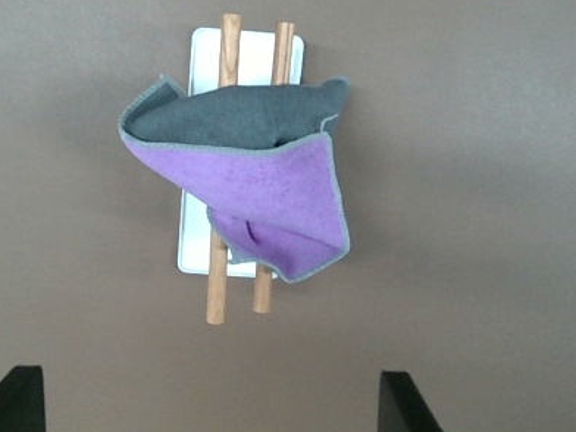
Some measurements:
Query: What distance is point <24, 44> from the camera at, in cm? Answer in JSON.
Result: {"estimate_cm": 51.9}
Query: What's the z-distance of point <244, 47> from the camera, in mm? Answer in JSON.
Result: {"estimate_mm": 537}
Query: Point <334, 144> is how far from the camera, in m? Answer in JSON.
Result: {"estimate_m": 0.572}
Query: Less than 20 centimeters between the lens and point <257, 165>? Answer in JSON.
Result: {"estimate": false}
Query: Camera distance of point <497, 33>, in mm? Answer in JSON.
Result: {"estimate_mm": 565}
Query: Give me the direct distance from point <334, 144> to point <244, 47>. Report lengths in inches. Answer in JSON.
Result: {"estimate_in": 5.1}
